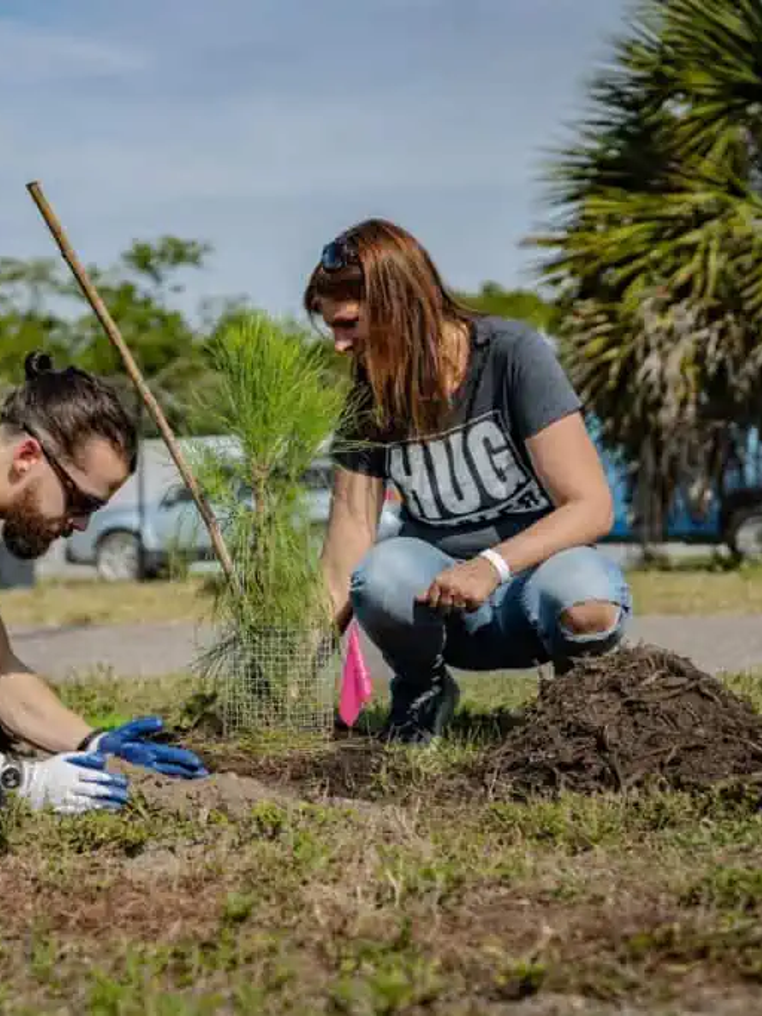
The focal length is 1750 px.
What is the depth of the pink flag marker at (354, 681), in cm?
535.9
